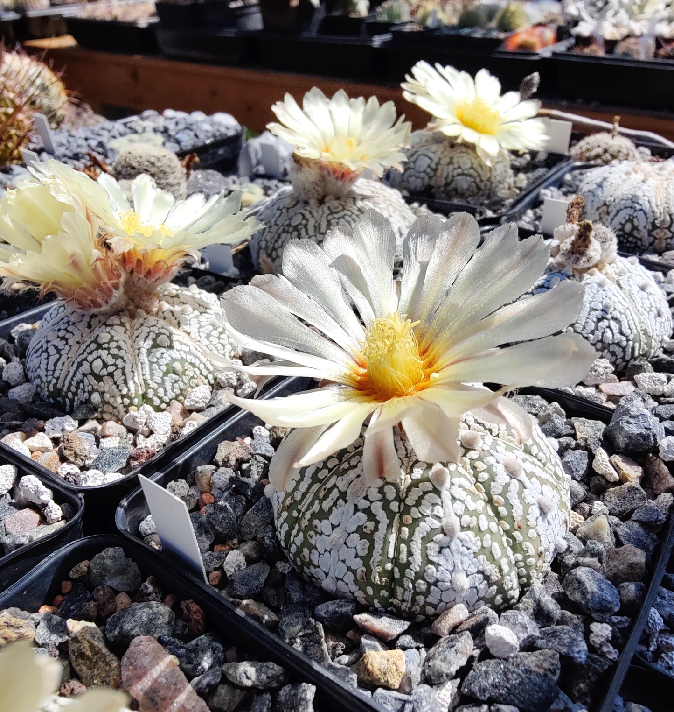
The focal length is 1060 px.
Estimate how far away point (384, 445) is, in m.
0.175
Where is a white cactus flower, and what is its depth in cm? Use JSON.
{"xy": [404, 339], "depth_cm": 18.7}
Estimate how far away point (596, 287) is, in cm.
27.0
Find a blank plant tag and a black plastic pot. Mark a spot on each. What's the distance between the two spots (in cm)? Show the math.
Blank plant tag: pixel (173, 526), depth ≈ 20.1 cm
Black plastic pot: pixel (512, 207), depth ≈ 36.7 cm
Difference across the image ≈ 12.4 cm
Depth difference = 36.7 − 20.1 = 16.6 cm
Straight-line distance = √(difference across the image² + depth difference²) = √(12.4² + 16.6²) = 20.7 cm
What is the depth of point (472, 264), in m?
0.194
